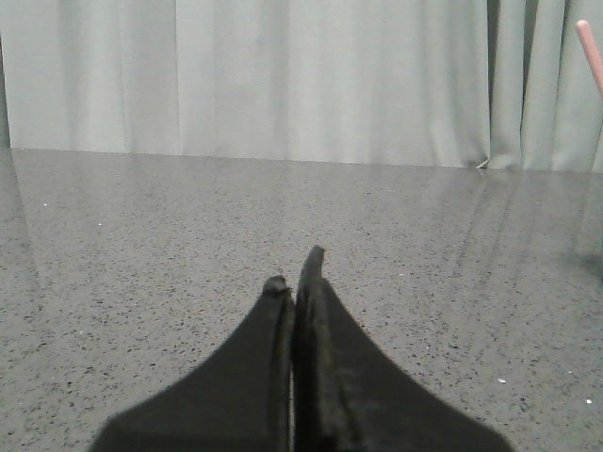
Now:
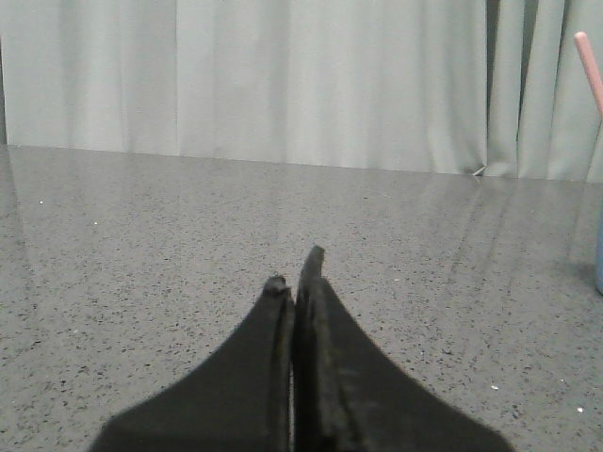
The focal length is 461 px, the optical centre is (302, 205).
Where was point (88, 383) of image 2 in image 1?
[94, 384]
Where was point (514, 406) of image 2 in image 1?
[522, 399]
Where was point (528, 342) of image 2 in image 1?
[534, 334]
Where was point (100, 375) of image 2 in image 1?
[106, 375]
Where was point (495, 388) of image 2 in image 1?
[502, 381]
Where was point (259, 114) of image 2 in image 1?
[261, 112]
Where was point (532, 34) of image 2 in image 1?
[534, 24]
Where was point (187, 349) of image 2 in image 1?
[193, 348]
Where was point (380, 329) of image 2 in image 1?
[385, 324]
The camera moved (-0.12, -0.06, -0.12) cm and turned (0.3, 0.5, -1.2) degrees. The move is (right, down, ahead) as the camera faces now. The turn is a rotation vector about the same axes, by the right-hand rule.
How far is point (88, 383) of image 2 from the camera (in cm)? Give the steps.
Match in image 1: (94, 384)
Lens distortion: small
Without the rotation = (94, 384) rotated by (-0.3, -0.5, 1.2) degrees = (85, 383)
Disparity in x = 85 − 88 = -3 px, too small to triangulate
Depth by eye ≈ 24.8 cm
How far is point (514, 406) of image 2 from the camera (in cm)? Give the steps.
Match in image 1: (522, 399)
Lens distortion: small
Without the rotation = (522, 399) rotated by (-0.3, -0.5, 1.2) degrees = (513, 406)
Disparity in x = 513 − 514 = -1 px, too small to triangulate
Depth by eye ≈ 25.2 cm
